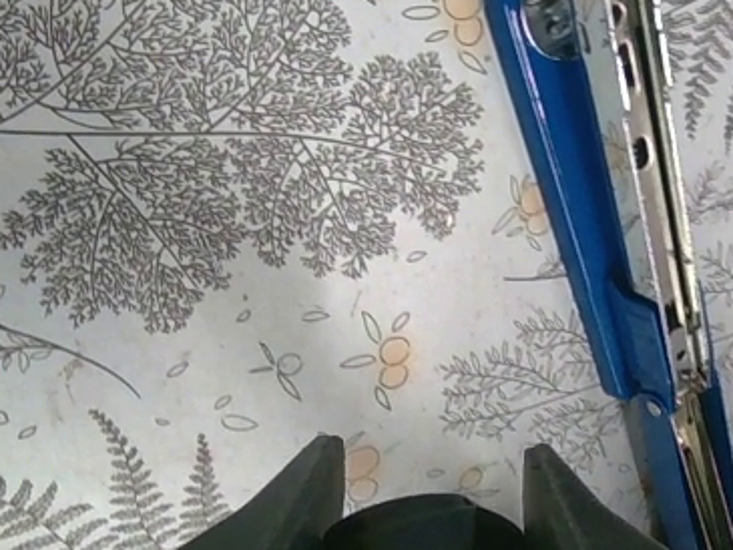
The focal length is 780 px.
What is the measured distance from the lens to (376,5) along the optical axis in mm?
196

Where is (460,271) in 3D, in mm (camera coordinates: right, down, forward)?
(28, -1, 228)

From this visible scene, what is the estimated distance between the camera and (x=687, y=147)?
24.9 cm

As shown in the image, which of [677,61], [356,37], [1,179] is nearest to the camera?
[1,179]

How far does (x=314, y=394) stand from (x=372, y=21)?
9.9 centimetres

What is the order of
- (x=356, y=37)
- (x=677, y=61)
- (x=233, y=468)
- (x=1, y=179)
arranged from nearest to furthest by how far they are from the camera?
(x=1, y=179) → (x=356, y=37) → (x=233, y=468) → (x=677, y=61)

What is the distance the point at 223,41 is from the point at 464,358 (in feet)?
0.37

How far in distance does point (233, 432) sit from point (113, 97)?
0.09 metres

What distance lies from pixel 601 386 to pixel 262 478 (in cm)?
12.1

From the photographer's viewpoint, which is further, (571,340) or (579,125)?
(571,340)

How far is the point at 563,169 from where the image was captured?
0.22 metres

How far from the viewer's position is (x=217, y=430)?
0.695 ft

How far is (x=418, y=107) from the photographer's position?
8.21 inches

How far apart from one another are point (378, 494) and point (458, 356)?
50 mm

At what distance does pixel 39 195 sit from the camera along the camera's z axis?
180 mm

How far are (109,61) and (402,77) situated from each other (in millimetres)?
69

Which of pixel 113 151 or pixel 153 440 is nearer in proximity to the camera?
pixel 113 151

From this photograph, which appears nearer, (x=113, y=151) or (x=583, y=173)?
(x=113, y=151)

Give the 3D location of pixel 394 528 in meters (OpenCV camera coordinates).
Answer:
(0.004, 0.040, 0.119)

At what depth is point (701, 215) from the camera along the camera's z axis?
0.26m

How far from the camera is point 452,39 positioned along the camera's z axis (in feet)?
0.68

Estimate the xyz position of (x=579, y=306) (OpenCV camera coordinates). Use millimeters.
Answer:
(69, 10, 248)

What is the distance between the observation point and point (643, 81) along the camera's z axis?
0.20 m
